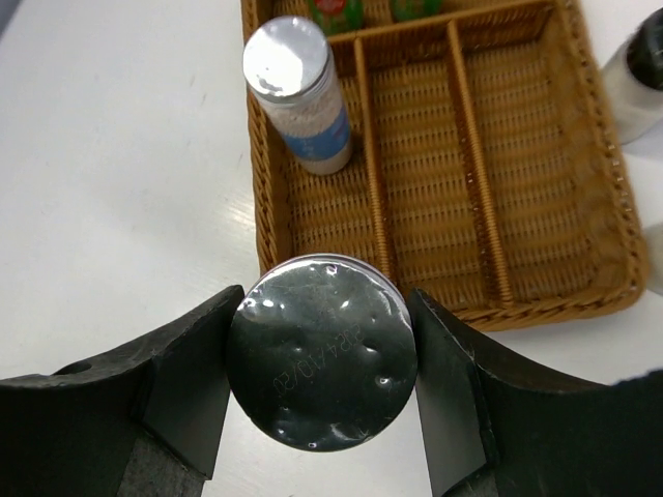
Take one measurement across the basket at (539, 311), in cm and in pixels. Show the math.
Actual span ≈ 29.6 cm
Edge pixels: (252, 177), (620, 153)
Span in the image = √((620 - 252)² + (177 - 153)²) = 369 px
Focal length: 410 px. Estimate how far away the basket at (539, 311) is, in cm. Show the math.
Depth = focal length × actual span / span in the image = 410 × 29.6 / 369 = 32.9 cm
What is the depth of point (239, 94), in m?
0.438
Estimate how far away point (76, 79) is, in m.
0.475
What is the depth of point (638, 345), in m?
0.340
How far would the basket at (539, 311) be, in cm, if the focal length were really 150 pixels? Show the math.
Depth = focal length × actual span / span in the image = 150 × 29.6 / 369 = 12.0 cm
